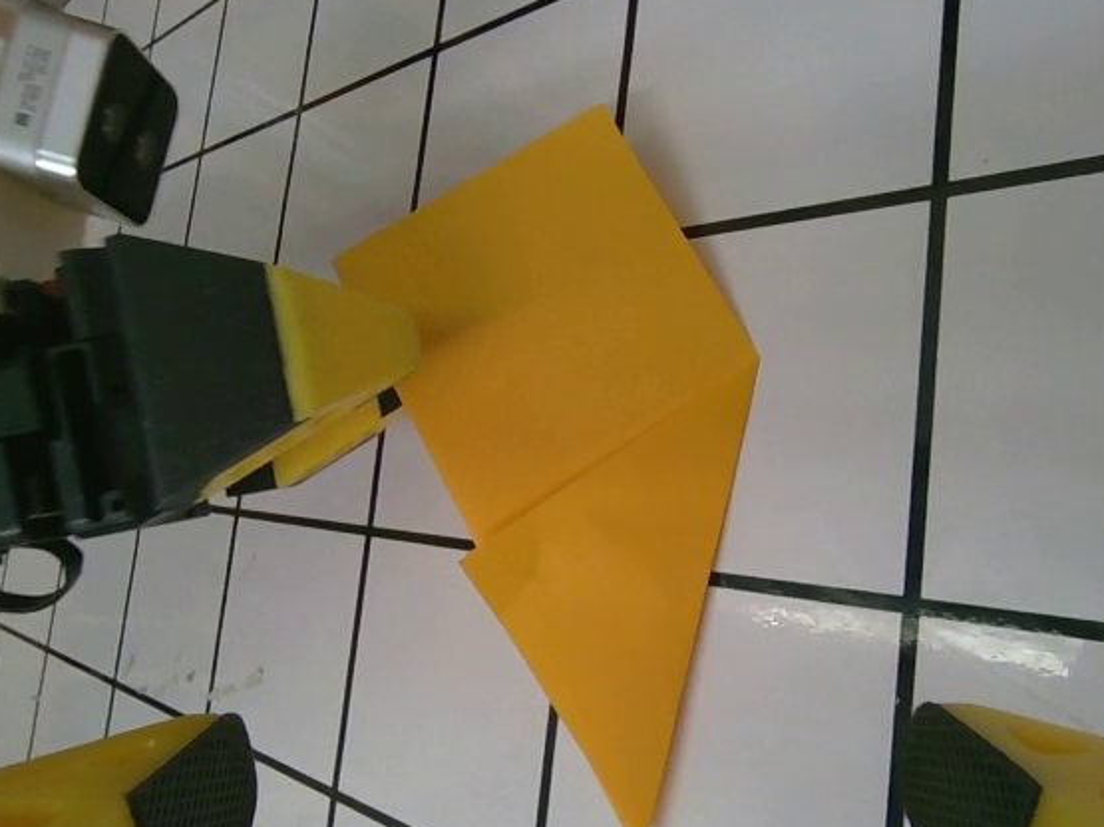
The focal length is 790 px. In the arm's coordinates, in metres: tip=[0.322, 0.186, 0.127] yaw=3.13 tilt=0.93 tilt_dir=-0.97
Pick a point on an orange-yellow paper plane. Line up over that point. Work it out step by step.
Orange-yellow paper plane: at (581, 388)
Where the gripper would land: (883, 704)
Gap right in the picture ≈ -0.065 m
Gap up in the picture ≈ 0.086 m
Picture right, in the arm's axes = (cos(yaw), sin(yaw)) = (cos(3.13), sin(3.13)) = (-1.000, 0.012)
Picture up, in the arm's axes = (-sin(yaw), cos(yaw)) = (-0.012, -1.000)
Move = gap right × picture right + gap up × picture up = -0.065 × (-1.000, 0.012) + 0.086 × (-0.012, -1.000) = (0.064, -0.087) m
Goal = tip + move = (0.322, 0.186) + (0.064, -0.087) = (0.386, 0.099) m
Distance to move = √(0.064² + (-0.087)²) = 0.108 m
Lined up to begin with (within 0.02 m)? 0.108 ≥ 0.02, so no
